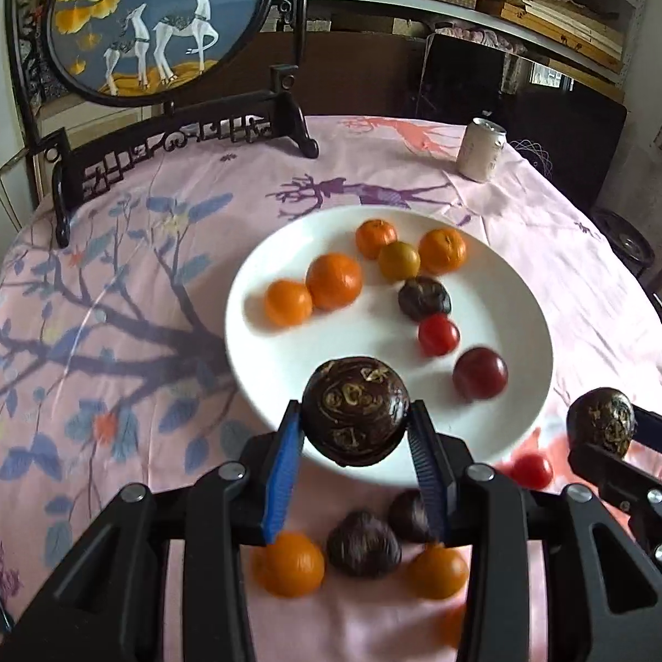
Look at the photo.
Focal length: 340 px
The real-world width of the red tomato at pixel (438, 334) is close to 3.0 centimeters.
Of the orange at pixel (288, 567) and the white plate, the camera is farther from the white plate.
The red tomato at pixel (438, 334) appears at a camera distance of 23.7 centimeters.
